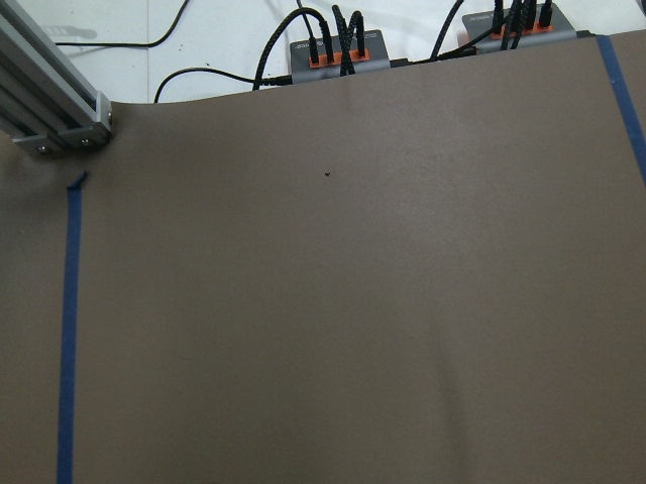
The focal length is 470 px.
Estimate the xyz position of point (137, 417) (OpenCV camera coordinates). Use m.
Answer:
(-0.117, 0.112, 0.294)

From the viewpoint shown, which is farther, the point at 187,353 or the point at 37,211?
the point at 37,211

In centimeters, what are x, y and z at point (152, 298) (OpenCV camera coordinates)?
(-11.6, 4.0, 31.6)

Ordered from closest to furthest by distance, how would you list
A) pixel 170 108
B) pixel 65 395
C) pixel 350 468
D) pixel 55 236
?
pixel 350 468, pixel 65 395, pixel 55 236, pixel 170 108

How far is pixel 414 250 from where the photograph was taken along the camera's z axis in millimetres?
312

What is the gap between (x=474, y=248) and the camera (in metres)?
0.309

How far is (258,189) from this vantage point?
334 mm

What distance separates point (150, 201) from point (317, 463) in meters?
0.210

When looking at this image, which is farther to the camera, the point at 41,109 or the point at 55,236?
the point at 55,236

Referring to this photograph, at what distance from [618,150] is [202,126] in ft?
0.976

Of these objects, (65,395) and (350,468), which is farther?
(65,395)

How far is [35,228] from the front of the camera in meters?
0.337

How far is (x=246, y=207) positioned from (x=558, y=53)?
0.846ft

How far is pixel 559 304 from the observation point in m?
0.295

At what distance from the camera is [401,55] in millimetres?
480

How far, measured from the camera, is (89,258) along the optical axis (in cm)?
32.8

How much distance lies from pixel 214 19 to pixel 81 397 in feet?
1.332

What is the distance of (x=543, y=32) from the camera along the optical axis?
43.5 centimetres

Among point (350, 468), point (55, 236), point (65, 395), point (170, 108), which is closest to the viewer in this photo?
point (350, 468)

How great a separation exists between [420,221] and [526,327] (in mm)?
95

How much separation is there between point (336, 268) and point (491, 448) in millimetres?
142

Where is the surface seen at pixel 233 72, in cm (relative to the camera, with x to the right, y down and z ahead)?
(-9.5, -17.7, 48.8)

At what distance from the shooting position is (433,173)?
1.073 feet
